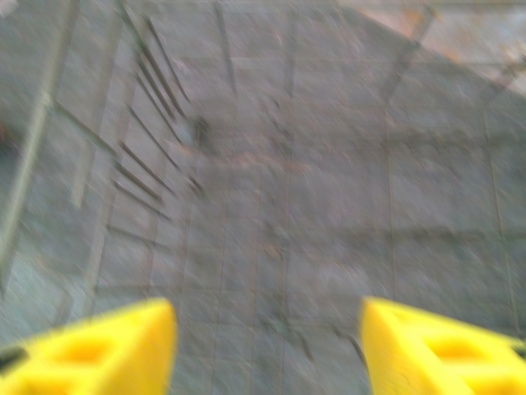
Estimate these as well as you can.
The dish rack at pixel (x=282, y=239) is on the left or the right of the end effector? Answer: Right
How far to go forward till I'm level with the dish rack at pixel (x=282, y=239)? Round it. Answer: 21 centimeters
